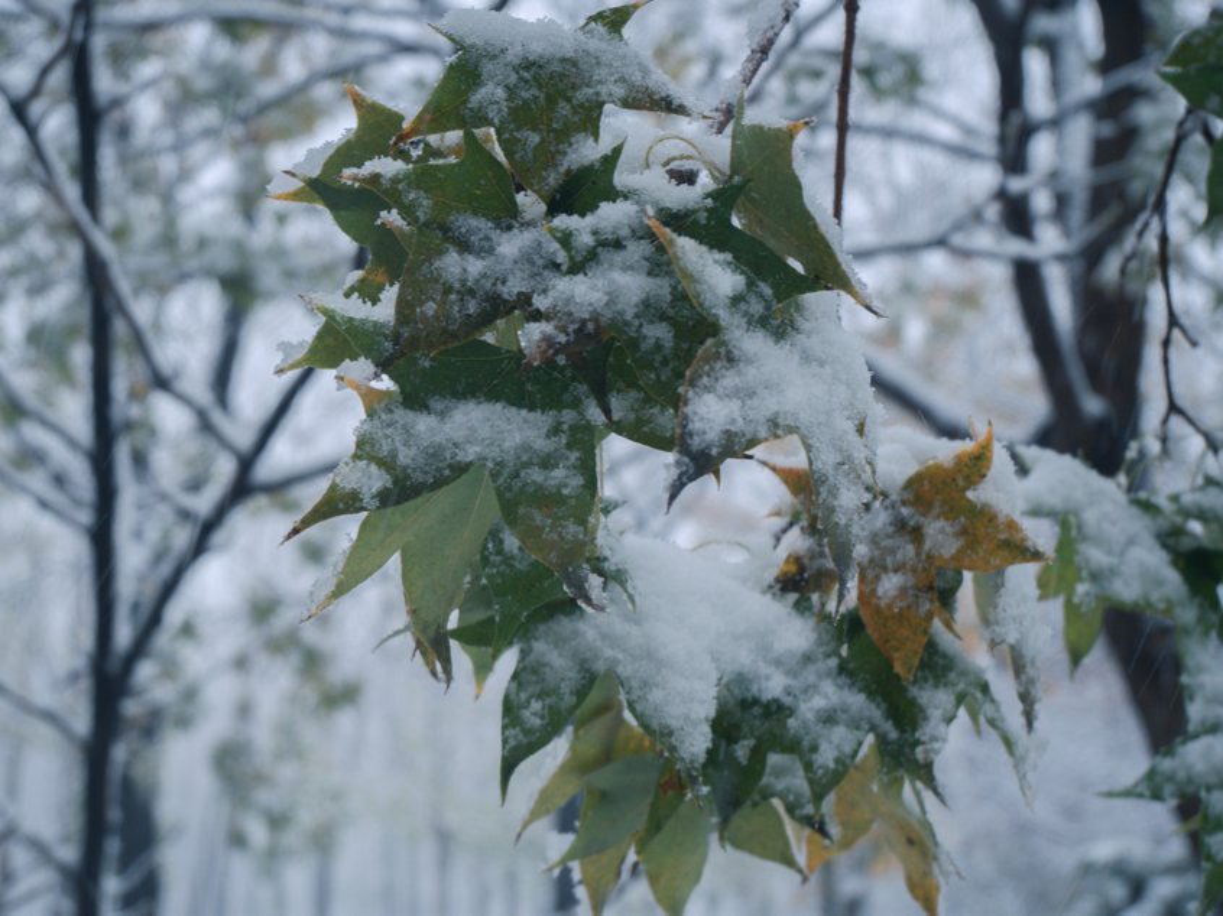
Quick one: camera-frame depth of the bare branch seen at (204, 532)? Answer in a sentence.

I'd estimate 1.93 meters.

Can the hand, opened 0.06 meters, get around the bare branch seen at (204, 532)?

yes

